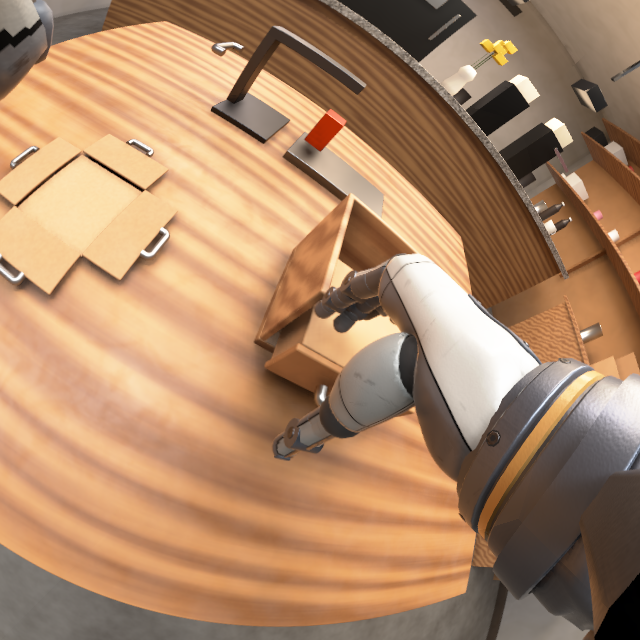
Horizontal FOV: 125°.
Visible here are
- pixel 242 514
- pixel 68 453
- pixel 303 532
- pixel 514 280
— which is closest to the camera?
pixel 68 453

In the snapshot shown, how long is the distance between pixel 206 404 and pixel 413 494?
30.3 centimetres

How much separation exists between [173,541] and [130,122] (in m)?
0.50

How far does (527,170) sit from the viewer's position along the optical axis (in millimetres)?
1614

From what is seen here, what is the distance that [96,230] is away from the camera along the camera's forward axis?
0.22 meters

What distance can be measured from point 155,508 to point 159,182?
1.132 ft

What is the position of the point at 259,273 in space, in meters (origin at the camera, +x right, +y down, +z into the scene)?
(-0.071, -0.054, 0.335)

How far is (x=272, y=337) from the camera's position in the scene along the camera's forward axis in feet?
0.97

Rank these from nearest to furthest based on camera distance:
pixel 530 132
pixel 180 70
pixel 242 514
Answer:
pixel 242 514, pixel 180 70, pixel 530 132

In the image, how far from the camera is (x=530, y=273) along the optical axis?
2026 mm

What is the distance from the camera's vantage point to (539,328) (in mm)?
2001

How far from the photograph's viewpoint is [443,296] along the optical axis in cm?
9.9

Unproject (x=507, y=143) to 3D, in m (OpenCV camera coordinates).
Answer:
(2.933, -2.761, 3.357)

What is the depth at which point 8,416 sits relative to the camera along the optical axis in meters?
0.13

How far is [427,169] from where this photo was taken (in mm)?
1647

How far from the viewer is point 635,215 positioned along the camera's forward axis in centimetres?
170.1

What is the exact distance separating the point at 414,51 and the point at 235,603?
2161 mm

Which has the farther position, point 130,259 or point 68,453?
point 130,259

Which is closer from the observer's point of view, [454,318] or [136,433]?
[454,318]

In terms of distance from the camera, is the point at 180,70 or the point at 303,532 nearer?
the point at 303,532

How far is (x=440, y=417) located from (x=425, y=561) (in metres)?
0.42

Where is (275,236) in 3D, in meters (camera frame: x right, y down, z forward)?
(-0.059, -0.110, 0.373)

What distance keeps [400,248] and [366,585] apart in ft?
1.35
